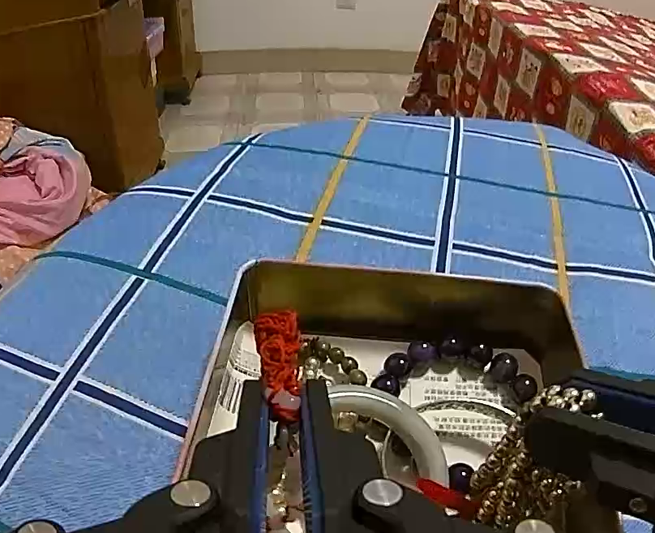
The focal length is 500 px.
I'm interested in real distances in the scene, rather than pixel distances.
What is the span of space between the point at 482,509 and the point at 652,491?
0.068 m

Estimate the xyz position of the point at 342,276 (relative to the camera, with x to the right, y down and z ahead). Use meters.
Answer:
(0.007, 0.004, 0.222)

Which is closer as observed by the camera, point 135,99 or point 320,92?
point 135,99

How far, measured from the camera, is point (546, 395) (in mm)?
122

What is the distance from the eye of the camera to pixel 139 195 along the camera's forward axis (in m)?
0.319

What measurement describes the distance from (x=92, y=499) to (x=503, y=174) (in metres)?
0.339

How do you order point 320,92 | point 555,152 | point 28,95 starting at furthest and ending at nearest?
point 320,92
point 28,95
point 555,152

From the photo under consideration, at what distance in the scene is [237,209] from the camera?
0.310m

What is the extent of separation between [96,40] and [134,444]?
3.318 ft

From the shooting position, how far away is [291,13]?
1.996m

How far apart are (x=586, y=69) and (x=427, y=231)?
565 millimetres

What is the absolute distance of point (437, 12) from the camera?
1.291 metres

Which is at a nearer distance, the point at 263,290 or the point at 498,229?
the point at 263,290

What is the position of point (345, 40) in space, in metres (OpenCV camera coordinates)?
(0.099, -1.020, 2.098)

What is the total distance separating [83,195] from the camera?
3.330 ft

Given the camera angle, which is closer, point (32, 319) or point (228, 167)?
point (32, 319)

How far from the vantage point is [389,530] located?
0.072 m

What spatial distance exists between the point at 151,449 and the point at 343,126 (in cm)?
30.1

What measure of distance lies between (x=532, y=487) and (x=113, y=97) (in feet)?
3.840

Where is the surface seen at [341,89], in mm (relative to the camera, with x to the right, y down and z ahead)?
(70, -749, 2034)

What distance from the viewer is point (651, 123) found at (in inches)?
20.63

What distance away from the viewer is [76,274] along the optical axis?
0.257m

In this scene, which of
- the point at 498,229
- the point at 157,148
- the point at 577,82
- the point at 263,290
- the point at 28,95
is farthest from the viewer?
the point at 157,148
